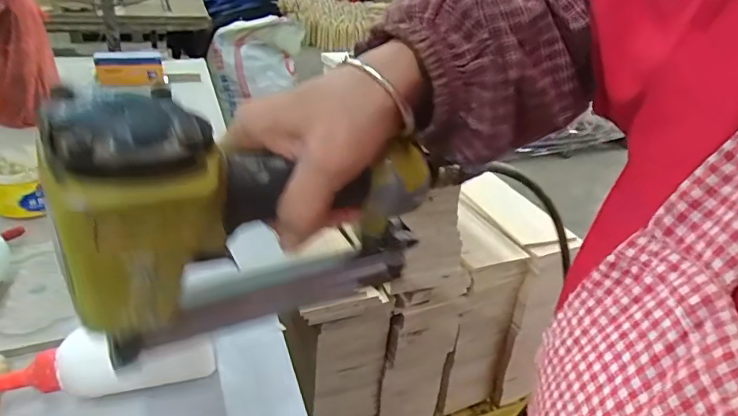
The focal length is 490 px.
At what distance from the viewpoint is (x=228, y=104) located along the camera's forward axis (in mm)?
2080

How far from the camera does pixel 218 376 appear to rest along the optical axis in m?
0.37

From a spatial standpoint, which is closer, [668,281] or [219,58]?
[668,281]

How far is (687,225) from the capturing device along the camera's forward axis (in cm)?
14.2

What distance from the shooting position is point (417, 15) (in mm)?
264

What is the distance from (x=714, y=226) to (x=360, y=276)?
0.24 meters

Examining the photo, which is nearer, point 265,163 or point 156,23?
point 265,163

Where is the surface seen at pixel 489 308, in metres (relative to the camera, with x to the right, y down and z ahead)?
(0.177, 0.147, 0.718)

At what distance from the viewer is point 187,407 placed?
0.35m

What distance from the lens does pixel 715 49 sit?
0.20 m

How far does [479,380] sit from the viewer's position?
80.0cm

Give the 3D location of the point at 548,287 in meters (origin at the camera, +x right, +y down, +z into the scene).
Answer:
(0.267, 0.118, 0.729)

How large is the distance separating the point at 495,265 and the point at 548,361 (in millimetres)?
548

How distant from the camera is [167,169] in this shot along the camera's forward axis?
0.18 metres

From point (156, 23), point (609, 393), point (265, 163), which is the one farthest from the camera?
point (156, 23)

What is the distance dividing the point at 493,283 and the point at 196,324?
0.51m

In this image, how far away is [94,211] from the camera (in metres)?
0.17

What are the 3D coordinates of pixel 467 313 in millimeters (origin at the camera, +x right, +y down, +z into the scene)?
(141, 151, 700)

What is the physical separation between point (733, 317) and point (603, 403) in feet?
0.14

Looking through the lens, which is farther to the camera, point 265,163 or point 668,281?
point 265,163

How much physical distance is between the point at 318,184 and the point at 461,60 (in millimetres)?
103

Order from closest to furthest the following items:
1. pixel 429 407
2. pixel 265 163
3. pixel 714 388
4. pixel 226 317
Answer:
pixel 714 388 < pixel 265 163 < pixel 226 317 < pixel 429 407

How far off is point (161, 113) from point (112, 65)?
2.972 feet
